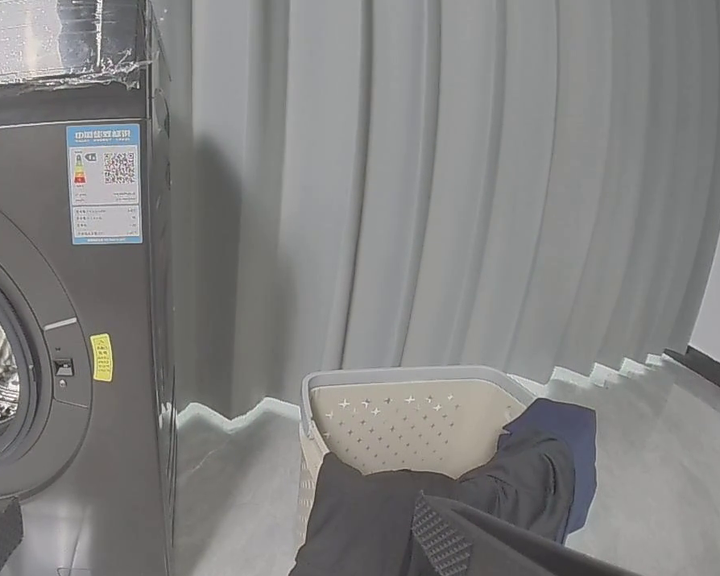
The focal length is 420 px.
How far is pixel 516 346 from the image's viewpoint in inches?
57.02

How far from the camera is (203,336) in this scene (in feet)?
3.210

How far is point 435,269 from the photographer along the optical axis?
3.889 feet

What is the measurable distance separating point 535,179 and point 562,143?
194 mm

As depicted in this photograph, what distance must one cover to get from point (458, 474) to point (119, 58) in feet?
2.823

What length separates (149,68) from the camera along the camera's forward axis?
31.3cm

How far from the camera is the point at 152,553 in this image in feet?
1.551

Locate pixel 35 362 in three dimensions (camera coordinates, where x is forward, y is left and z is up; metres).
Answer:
(0.345, 0.332, -0.082)

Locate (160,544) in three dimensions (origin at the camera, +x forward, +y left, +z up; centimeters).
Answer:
(47.1, 24.8, -36.0)

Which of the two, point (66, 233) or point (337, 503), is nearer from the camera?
point (66, 233)

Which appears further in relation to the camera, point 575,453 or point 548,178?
point 548,178

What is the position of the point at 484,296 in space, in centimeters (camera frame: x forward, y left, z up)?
(128.7, -37.0, -2.3)

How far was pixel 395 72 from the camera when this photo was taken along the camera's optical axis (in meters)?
0.959

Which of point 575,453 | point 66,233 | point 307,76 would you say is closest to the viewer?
point 66,233

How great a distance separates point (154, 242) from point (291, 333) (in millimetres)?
738

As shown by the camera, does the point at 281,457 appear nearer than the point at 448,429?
No

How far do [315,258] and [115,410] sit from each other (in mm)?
683

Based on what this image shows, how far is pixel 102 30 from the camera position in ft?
0.898

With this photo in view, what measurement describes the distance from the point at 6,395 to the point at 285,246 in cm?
70.9

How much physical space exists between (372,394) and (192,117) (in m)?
0.689

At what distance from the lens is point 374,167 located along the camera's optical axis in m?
1.036

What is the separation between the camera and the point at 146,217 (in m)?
0.343

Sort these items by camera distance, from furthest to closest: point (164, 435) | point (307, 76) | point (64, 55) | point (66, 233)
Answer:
point (307, 76), point (164, 435), point (66, 233), point (64, 55)
